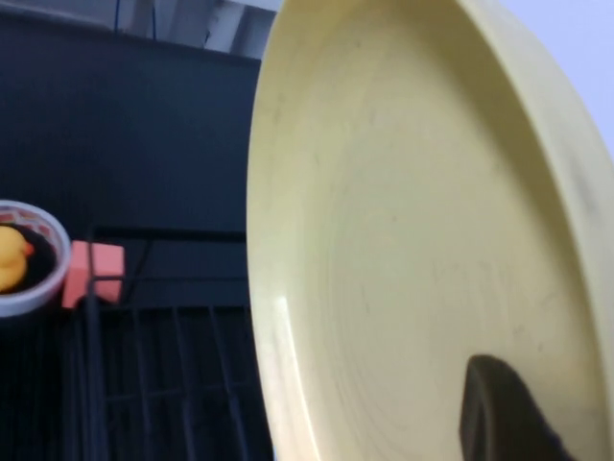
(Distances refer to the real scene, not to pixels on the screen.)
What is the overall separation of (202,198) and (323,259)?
30.2 centimetres

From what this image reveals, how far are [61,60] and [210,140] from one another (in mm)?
159

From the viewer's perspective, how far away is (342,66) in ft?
0.63

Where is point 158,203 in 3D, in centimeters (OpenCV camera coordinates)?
(-12.7, -3.5, 50.6)

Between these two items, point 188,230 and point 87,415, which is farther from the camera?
point 188,230

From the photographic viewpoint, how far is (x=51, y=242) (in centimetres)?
43.8

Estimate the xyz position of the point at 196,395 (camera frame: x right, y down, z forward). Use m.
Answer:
(-0.078, 0.109, 0.417)

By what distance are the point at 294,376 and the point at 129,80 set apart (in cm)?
43.3

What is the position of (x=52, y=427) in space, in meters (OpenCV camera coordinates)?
(-0.158, 0.116, 0.368)

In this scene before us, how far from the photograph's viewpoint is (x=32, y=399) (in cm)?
37.4

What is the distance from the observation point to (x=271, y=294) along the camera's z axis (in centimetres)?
26.2

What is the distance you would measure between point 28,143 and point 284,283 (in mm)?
336

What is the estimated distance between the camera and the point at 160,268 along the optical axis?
0.47m

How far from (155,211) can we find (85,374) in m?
0.16

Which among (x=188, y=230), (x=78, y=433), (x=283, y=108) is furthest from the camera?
(x=188, y=230)

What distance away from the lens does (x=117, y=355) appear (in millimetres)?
412

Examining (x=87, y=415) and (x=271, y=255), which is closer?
(x=271, y=255)

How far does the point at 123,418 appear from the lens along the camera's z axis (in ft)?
1.27

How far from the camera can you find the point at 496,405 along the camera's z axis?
3.70 inches

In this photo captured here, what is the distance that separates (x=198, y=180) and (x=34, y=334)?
0.20 m

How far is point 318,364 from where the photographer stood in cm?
25.0

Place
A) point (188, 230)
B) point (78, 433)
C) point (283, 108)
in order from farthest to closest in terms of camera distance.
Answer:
1. point (188, 230)
2. point (78, 433)
3. point (283, 108)

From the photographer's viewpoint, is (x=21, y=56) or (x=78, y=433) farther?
(x=21, y=56)
